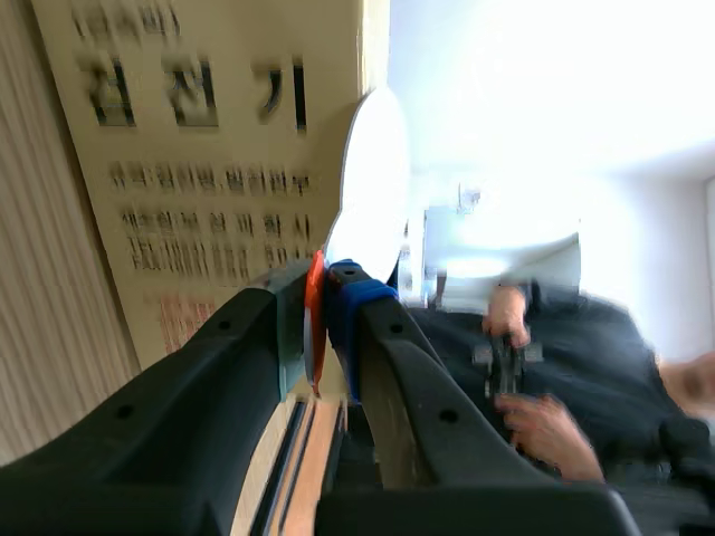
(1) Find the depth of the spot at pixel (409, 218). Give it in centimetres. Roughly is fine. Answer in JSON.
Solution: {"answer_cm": 269}
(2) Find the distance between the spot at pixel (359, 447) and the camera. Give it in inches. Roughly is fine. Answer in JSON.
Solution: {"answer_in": 32}
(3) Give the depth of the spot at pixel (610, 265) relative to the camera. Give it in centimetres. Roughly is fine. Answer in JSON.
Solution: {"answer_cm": 247}
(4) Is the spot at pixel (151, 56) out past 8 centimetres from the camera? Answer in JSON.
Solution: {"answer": true}
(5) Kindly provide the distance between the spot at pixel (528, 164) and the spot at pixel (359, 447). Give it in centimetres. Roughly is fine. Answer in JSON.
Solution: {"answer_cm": 217}
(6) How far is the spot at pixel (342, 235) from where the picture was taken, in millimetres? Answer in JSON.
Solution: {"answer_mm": 129}
